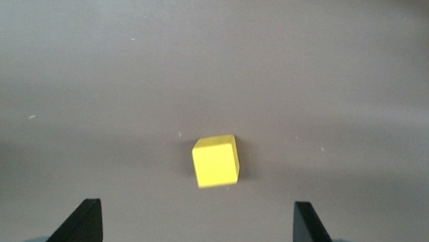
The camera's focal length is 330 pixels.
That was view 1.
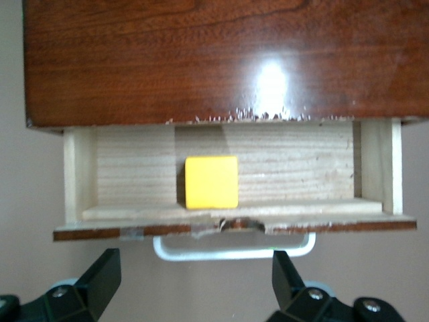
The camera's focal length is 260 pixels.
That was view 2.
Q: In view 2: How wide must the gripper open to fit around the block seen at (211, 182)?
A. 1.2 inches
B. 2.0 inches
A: B
